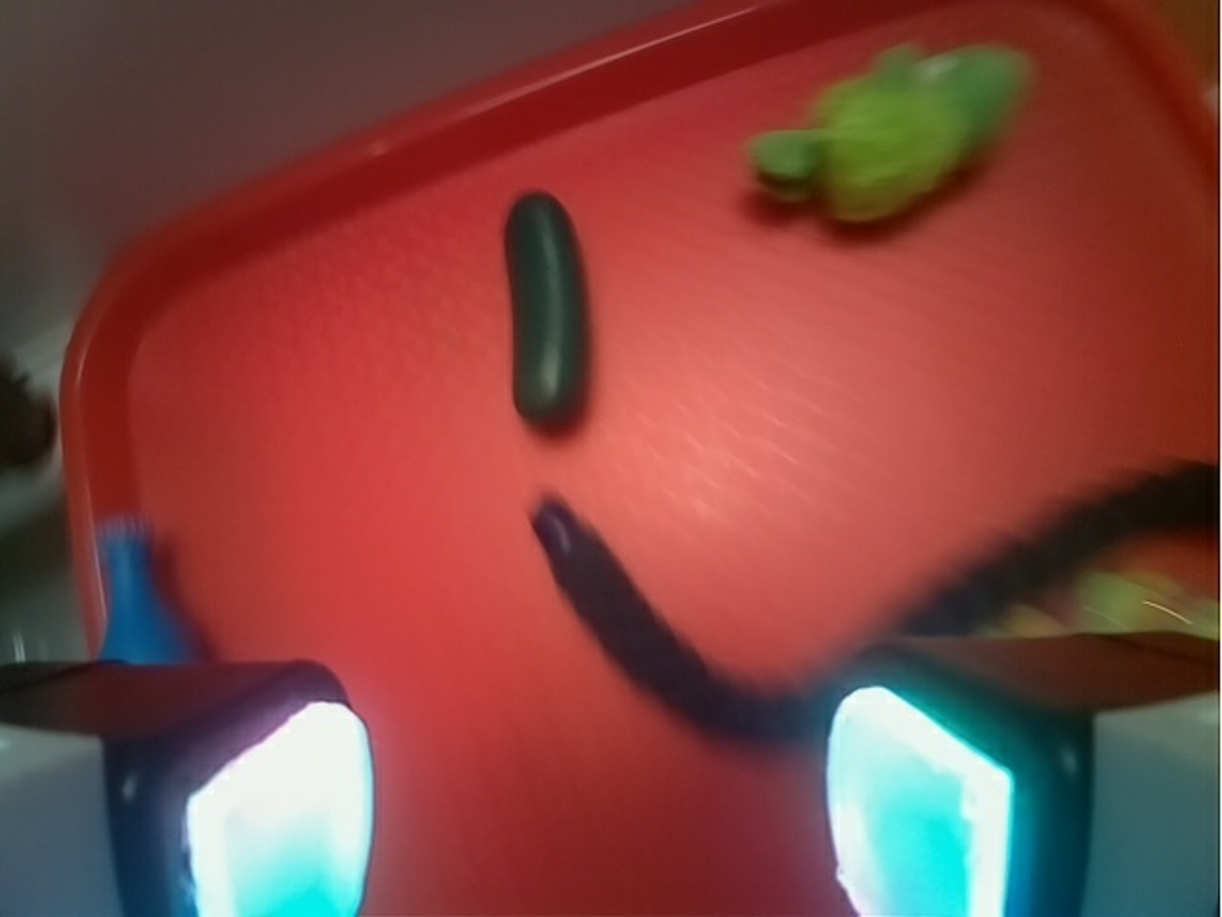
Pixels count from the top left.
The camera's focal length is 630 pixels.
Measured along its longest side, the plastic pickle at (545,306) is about 7.8 centimetres.
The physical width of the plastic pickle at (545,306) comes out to 2.4 centimetres.
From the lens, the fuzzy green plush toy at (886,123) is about 16.9 centimetres away.
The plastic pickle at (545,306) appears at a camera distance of 19.5 centimetres.
